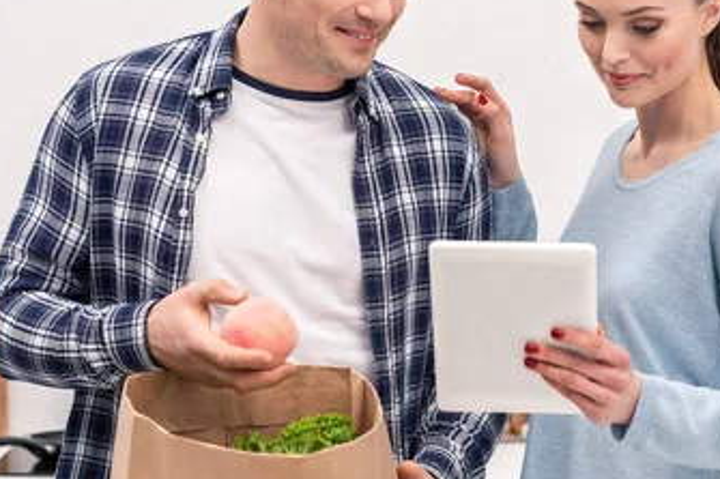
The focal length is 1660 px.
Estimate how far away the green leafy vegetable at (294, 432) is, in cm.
137.3
